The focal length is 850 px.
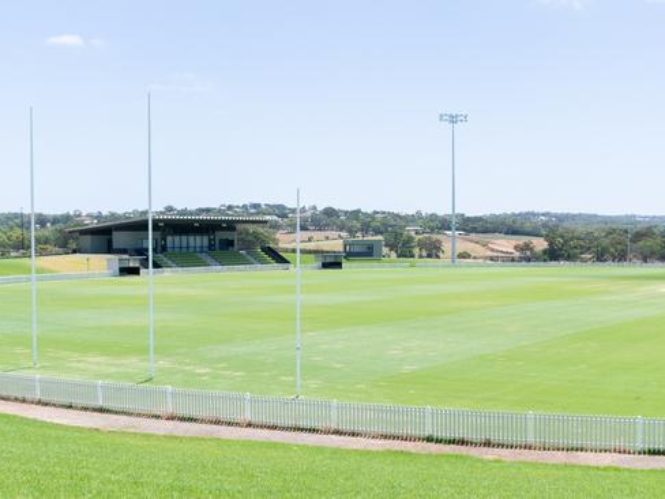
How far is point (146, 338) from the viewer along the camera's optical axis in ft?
162

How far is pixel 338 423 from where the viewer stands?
87.9 feet

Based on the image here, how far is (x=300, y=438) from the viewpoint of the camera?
85.9 feet

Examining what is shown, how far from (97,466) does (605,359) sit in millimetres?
27596

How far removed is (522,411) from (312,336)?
71.1ft

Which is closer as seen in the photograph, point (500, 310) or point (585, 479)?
point (585, 479)

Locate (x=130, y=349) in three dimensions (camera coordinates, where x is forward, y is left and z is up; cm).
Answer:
(4513, 1077, -533)

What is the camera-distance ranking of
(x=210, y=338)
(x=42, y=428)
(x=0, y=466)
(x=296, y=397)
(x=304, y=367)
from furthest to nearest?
(x=210, y=338), (x=304, y=367), (x=296, y=397), (x=42, y=428), (x=0, y=466)

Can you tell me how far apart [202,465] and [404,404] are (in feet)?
38.3

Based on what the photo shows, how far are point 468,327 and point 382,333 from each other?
598 centimetres

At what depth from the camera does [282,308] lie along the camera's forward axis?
218ft

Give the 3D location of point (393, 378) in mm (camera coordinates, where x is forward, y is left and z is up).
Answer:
(36210, -2592, -5507)

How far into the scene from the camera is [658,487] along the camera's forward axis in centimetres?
1985

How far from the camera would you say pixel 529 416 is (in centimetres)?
2479

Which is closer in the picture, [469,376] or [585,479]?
[585,479]

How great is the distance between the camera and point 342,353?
4306 cm

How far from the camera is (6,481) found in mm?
17975

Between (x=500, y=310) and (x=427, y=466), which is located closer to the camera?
(x=427, y=466)

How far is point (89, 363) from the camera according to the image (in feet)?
134

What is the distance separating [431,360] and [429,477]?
67.2 feet

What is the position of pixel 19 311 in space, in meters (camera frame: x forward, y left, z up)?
(65.33, 24.08, -4.78)

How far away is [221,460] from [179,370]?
681 inches

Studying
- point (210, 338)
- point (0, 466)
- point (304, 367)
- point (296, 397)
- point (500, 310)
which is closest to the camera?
point (0, 466)
